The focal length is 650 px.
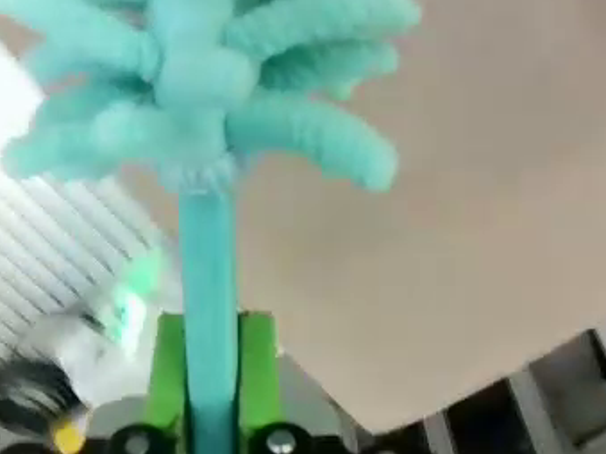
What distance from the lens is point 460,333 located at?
2.114 ft

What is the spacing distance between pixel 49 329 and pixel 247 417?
75.2 cm

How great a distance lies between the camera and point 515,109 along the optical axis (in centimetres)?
50.0

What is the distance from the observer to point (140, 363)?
2.302 ft

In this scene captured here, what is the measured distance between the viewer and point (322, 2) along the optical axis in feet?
0.299

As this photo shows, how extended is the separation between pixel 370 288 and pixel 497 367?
0.200 metres

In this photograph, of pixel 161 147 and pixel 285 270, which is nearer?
pixel 161 147

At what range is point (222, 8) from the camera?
87 mm

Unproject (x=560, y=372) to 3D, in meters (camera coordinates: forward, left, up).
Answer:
(1.900, -0.815, -0.459)

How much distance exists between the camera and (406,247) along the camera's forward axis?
1.879 ft

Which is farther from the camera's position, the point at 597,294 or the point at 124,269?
the point at 124,269

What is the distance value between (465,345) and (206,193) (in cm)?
59.7

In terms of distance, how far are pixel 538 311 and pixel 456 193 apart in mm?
188

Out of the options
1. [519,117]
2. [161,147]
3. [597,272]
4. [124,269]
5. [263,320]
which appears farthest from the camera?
[124,269]

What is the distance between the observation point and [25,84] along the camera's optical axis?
587mm

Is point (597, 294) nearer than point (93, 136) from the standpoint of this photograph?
No

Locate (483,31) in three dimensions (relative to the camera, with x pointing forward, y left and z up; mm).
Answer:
(458, -138, 143)

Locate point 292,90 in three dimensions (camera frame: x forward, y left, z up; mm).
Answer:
(98, 1, 21)

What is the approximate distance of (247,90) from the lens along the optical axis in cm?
9.0

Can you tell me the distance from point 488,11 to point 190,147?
1.368 ft

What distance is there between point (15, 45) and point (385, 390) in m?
0.503

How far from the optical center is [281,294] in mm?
590

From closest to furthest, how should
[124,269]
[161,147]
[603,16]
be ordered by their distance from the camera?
[161,147] → [603,16] → [124,269]
